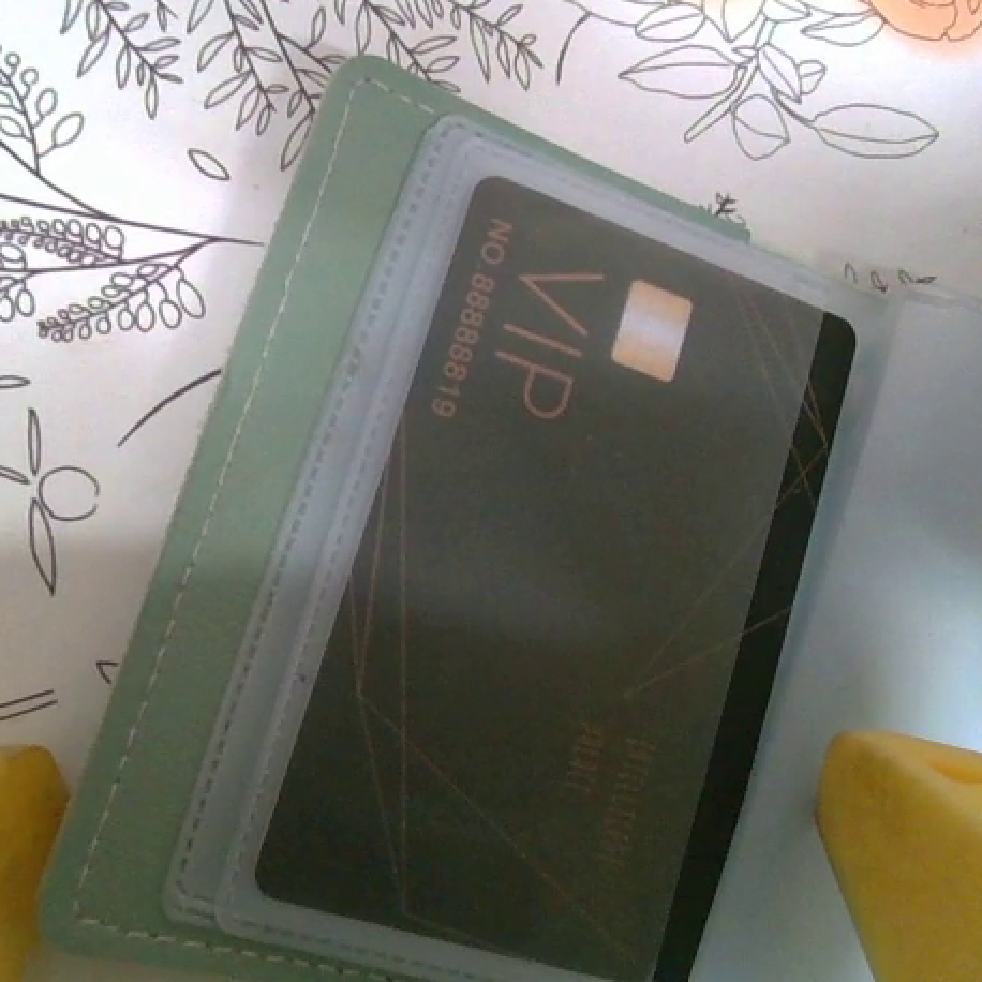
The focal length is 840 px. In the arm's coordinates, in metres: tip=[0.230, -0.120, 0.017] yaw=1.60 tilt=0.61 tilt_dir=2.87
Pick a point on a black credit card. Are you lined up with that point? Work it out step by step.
Black credit card: pixel (562, 637)
Spot straight below the gripper: (437, 774)
Gap right in the picture ≈ 0.014 m
Gap up in the picture ≈ 0.015 m
Picture right, in the arm's axes = (cos(yaw), sin(yaw)) = (cos(1.60), sin(1.60)) = (-0.029, 1.000)
Picture up, in the arm's axes = (-sin(yaw), cos(yaw)) = (-1.000, -0.029)
Move = gap right × picture right + gap up × picture up = 0.014 × (-0.029, 1.000) + 0.015 × (-1.000, -0.029) = (-0.015, 0.014) m
Goal = tip + move = (0.230, -0.120) + (-0.015, 0.014) = (0.215, -0.106) m
Length of the move = √((-0.015)² + 0.014²) = 0.021 m
Lined up (within 0.02 m)? 0.021 ≥ 0.02, so no
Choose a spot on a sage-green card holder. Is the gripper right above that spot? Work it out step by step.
Sage-green card holder: pixel (228, 564)
Spot straight below the gripper: (437, 774)
Gap right in the picture ≈ -0.023 m
Gap up in the picture ≈ 0.024 m
Picture right, in the arm's axes = (cos(yaw), sin(yaw)) = (cos(1.60), sin(1.60)) = (-0.029, 1.000)
Picture up, in the arm's axes = (-sin(yaw), cos(yaw)) = (-1.000, -0.029)
Move = gap right × picture right + gap up × picture up = -0.023 × (-0.029, 1.000) + 0.024 × (-1.000, -0.029) = (-0.023, -0.024) m
Goal = tip + move = (0.230, -0.120) + (-0.023, -0.024) = (0.207, -0.144) m
Length of the move = √((-0.023)² + (-0.024)²) = 0.033 m
Lined up (within 0.02 m)? 0.033 ≥ 0.02, so no
